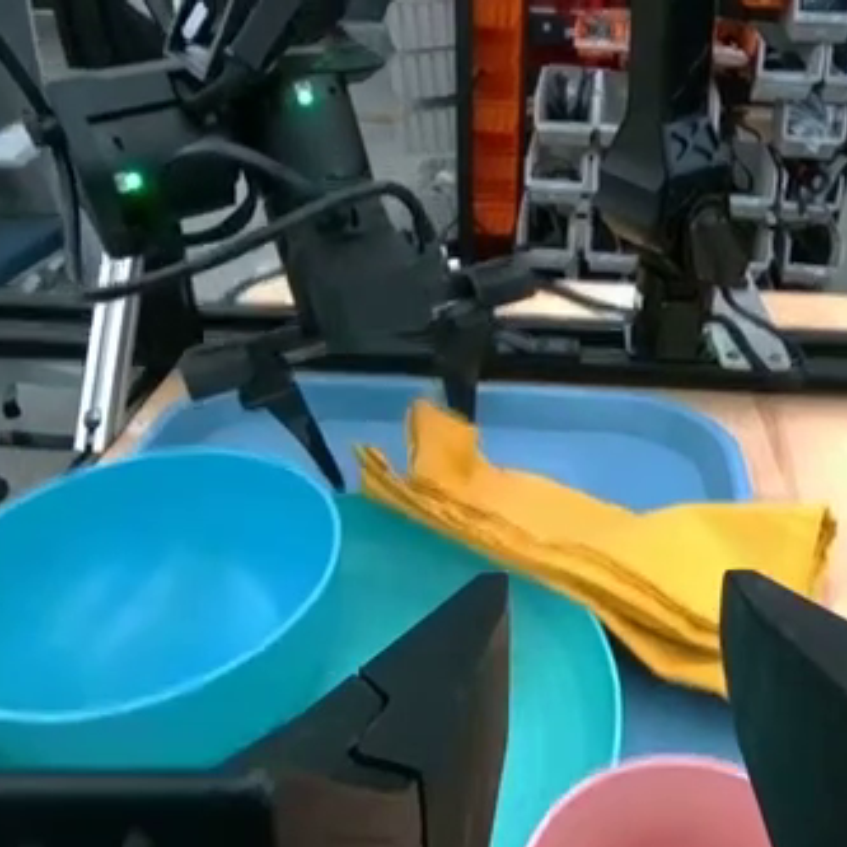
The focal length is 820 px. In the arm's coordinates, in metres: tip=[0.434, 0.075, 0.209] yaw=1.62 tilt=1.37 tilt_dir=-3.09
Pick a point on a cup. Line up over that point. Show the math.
Cup: pixel (644, 840)
Spot straight below the gripper: below the picture
Offset right in the picture ≈ 0.020 m
Offset up in the picture ≈ 0.049 m
Picture right, in the arm's axes = (cos(yaw), sin(yaw)) = (cos(1.62), sin(1.62)) = (-0.049, 0.999)
Picture up, in the arm's axes = (-sin(yaw), cos(yaw)) = (-0.999, -0.049)
Move = offset right × picture right + offset up × picture up = 0.020 × (-0.049, 0.999) + 0.049 × (-0.999, -0.049) = (-0.050, 0.018) m
Goal = tip + move = (0.434, 0.075) + (-0.050, 0.018) = (0.384, 0.093) m
Length of the move = √((-0.050)² + 0.018²) = 0.053 m
Lined up before moving (within 0.02 m)? 0.053 ≥ 0.02, so no
